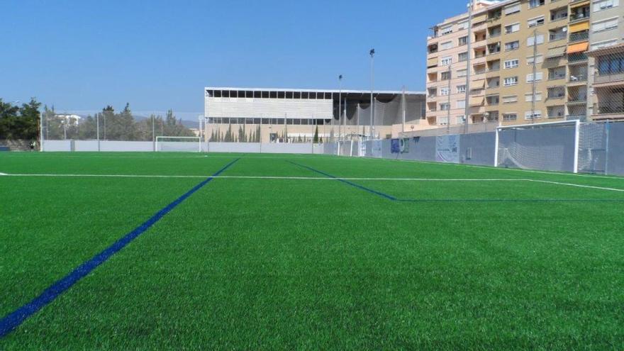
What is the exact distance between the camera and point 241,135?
189 ft

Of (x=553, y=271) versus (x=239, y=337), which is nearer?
(x=239, y=337)

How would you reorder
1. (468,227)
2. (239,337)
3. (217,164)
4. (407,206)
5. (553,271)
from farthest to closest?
(217,164) → (407,206) → (468,227) → (553,271) → (239,337)

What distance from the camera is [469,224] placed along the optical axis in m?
3.90

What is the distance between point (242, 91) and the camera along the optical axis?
67188 millimetres

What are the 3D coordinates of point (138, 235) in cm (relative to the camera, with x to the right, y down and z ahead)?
(-127, 44, 326)

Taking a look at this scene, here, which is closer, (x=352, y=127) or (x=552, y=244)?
(x=552, y=244)

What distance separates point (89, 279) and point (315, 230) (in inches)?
68.5

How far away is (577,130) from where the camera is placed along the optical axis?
44.7 ft

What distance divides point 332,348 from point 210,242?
173 centimetres

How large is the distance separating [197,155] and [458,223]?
28096 millimetres

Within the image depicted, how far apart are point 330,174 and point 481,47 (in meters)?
47.1

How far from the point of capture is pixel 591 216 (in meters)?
4.35

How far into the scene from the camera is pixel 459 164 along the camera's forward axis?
18516mm

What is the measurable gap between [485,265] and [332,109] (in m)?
67.9

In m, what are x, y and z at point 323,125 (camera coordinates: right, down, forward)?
(1.68, -7.22, 63.72)

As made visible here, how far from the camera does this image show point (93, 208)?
180 inches

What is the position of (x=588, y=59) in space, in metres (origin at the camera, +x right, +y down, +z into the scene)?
(19.82, -8.27, 31.81)

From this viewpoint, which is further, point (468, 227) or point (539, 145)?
point (539, 145)

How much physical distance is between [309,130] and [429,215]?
208 ft

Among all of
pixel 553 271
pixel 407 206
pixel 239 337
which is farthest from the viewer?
pixel 407 206

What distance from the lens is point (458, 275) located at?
2.40 m

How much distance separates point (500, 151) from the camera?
1747cm
